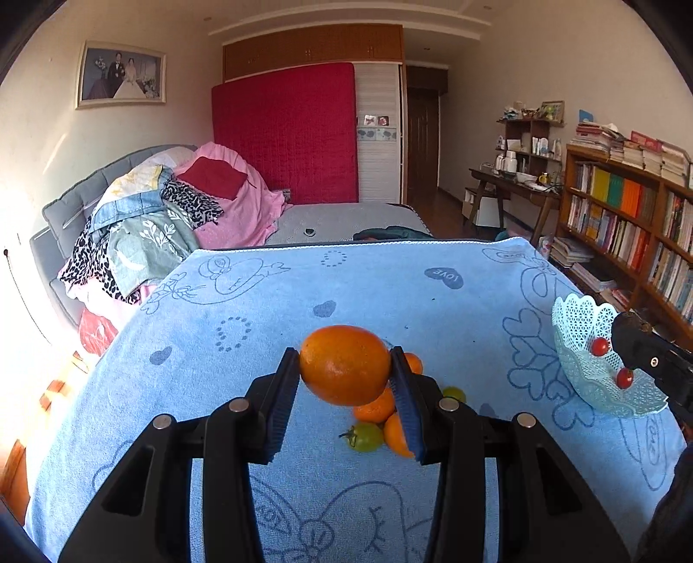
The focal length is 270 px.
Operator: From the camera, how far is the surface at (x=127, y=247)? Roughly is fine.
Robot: Approximately 74 cm.
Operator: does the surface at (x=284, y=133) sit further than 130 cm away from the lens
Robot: yep
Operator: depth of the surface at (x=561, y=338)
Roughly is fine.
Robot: Depth: 20 cm.
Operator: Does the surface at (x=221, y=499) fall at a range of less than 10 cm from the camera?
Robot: yep
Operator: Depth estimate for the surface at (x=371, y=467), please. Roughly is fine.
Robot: Estimated at 18 cm.
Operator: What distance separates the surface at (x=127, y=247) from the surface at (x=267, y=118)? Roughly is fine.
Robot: About 263 cm.
